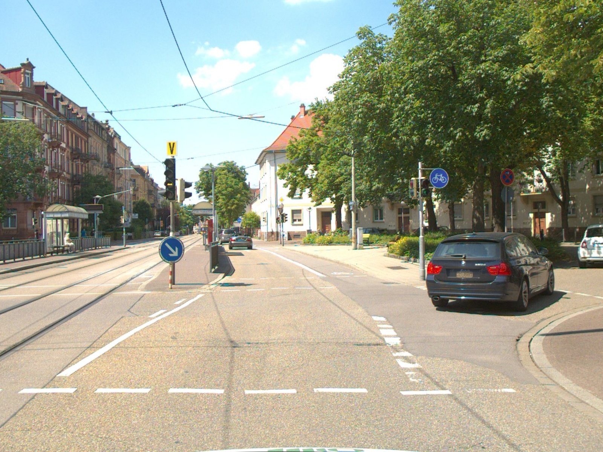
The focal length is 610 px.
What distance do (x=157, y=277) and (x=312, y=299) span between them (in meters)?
7.39

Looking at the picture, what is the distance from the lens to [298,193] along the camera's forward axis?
7168 cm

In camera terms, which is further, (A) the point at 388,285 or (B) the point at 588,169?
(B) the point at 588,169

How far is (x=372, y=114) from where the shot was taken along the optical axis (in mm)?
24329

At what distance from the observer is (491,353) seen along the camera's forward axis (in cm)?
772

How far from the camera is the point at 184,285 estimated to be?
16.4 meters

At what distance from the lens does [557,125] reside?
24097 mm

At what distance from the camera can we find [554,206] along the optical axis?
176 feet

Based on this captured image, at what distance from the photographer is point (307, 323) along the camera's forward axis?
10050 millimetres

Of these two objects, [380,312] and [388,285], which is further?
[388,285]

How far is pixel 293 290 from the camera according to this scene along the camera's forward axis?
613 inches

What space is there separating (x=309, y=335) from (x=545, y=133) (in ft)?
71.3

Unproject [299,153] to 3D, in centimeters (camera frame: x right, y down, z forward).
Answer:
(-28, -718, 6319)

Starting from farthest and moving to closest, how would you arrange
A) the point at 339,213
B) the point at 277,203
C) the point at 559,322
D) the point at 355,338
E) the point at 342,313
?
the point at 277,203
the point at 339,213
the point at 342,313
the point at 559,322
the point at 355,338

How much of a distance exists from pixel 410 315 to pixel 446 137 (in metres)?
12.7

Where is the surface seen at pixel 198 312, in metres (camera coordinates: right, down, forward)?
(-1.96, 1.56, 11.53)

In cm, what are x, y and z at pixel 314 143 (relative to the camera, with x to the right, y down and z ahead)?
(127, -804, 6223)

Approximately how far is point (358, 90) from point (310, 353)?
1912 cm

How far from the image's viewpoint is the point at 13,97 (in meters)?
64.8

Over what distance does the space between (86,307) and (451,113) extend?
15065mm

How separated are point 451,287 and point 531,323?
1.45m

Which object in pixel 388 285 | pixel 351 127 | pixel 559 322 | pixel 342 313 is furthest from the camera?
pixel 351 127

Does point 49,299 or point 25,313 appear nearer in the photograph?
point 25,313
